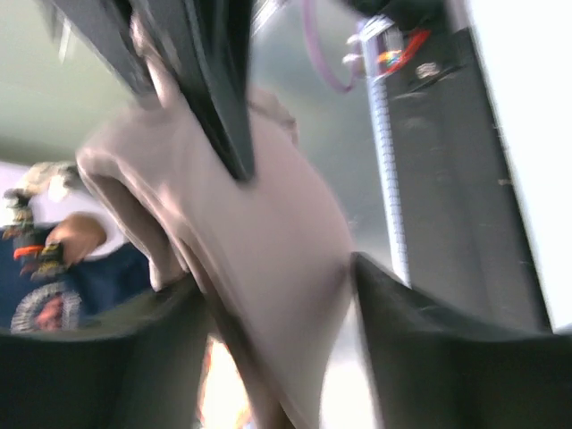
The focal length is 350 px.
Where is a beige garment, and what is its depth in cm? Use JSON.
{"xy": [266, 239], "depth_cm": 11.3}
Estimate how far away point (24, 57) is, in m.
1.121
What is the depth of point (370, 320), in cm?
12.3
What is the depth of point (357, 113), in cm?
48.4
